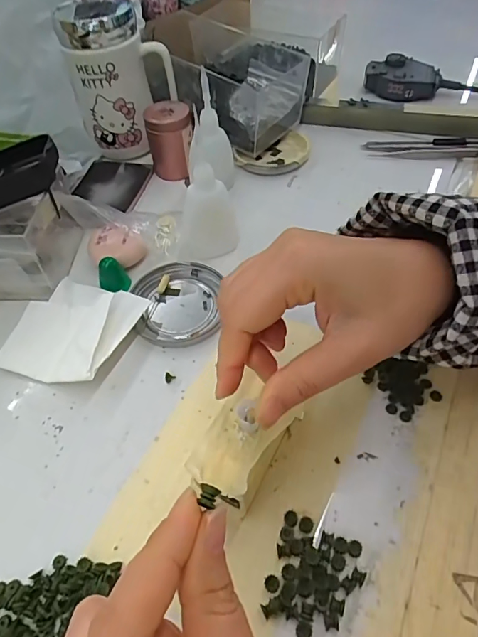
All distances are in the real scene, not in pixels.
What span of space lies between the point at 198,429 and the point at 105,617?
0.165m

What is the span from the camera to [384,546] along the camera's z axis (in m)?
0.244

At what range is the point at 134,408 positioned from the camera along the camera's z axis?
29.9 centimetres

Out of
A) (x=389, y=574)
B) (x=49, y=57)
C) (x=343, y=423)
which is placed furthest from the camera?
(x=49, y=57)

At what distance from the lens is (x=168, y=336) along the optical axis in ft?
1.087

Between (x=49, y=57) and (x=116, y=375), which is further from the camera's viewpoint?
(x=49, y=57)

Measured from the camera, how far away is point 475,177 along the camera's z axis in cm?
42.7

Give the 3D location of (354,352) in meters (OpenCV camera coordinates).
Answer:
(0.053, 0.016, 0.206)

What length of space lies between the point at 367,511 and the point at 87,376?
7.39 inches

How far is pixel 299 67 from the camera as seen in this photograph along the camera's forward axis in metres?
0.454

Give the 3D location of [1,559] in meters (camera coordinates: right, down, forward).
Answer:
(-0.130, 0.132, 0.248)

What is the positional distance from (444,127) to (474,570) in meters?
0.425

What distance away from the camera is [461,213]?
0.197 meters

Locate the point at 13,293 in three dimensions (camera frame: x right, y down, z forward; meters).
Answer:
(-0.180, -0.021, 0.352)

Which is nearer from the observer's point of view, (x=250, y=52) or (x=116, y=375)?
(x=116, y=375)

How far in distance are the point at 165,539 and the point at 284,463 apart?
0.144 meters

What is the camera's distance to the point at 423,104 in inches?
20.90

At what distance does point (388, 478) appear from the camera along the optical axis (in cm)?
26.5

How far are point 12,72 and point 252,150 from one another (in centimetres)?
25.7

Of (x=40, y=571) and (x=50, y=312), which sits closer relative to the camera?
(x=40, y=571)

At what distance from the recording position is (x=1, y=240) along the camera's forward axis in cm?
31.0

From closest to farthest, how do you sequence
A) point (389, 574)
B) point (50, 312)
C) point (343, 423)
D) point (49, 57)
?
point (389, 574) < point (343, 423) < point (50, 312) < point (49, 57)

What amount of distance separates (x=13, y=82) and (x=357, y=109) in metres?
0.366
